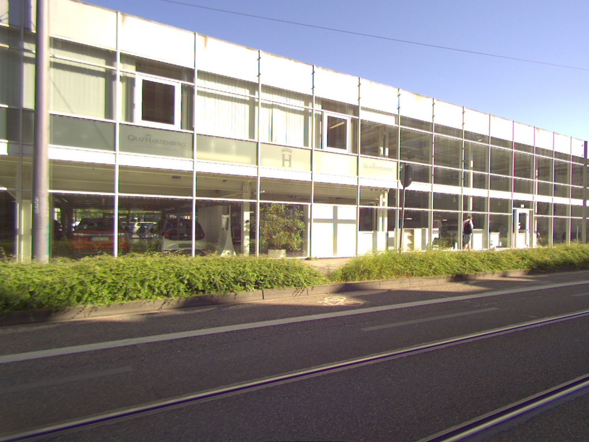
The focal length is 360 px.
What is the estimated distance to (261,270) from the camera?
25.2ft

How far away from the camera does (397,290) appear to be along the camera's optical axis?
760cm

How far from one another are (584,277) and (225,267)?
31.9 ft

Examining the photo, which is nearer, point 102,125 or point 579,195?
point 102,125

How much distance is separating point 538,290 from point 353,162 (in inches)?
326

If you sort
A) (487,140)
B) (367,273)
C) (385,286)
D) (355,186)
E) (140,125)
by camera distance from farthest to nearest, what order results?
(487,140) > (355,186) > (140,125) > (367,273) > (385,286)

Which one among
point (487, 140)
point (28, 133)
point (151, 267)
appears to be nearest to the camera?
point (151, 267)

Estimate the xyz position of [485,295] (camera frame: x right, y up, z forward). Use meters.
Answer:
(3.89, -1.46, 7.23)

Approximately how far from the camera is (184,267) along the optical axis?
6861 millimetres

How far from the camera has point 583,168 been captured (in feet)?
93.7

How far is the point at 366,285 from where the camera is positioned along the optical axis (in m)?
8.30

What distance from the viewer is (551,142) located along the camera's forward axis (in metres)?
22.0

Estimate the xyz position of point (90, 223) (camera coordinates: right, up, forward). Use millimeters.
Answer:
(-5651, -73, 10327)

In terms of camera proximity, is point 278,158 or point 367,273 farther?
point 278,158

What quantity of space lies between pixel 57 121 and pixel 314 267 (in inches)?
307

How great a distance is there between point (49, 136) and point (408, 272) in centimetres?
1003

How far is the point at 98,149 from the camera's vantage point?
1037cm

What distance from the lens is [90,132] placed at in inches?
406

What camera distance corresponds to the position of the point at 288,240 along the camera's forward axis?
1395 centimetres

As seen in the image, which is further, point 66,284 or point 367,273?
point 367,273

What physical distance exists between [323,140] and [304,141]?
0.72 meters

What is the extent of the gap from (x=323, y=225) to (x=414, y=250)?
5.18 metres

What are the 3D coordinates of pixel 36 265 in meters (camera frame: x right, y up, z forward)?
(-4.13, -0.68, 6.00)
